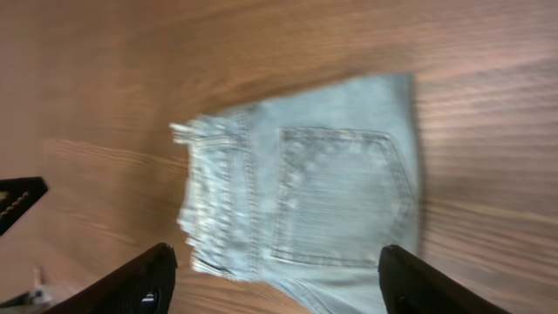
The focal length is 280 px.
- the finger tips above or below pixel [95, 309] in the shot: above
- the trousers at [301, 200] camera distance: 0.313 m
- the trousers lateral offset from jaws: right: 0.026 m
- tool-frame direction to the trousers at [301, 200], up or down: down
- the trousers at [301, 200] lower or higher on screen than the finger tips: higher
